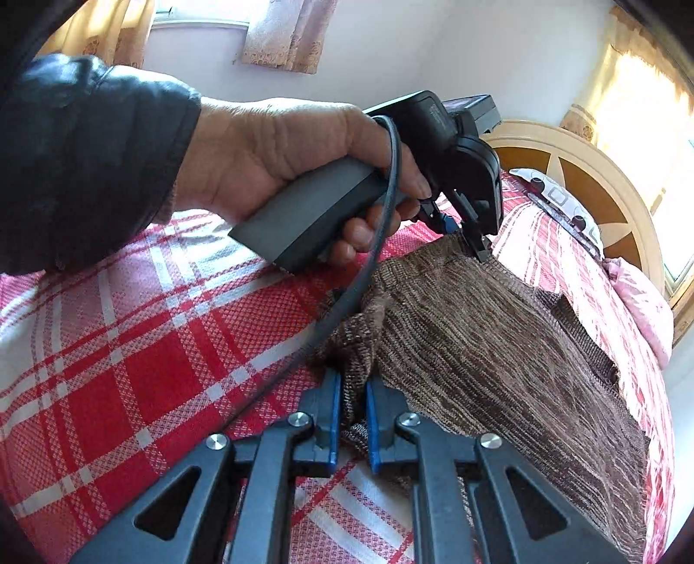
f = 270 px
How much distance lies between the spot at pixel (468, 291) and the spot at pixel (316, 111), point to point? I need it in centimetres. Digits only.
16.1
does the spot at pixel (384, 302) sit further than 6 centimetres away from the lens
yes
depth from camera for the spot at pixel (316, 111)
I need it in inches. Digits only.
3.9
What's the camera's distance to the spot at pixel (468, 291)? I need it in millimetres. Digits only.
190
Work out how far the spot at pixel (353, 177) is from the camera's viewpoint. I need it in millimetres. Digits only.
124
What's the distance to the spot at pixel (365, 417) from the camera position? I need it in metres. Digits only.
0.104
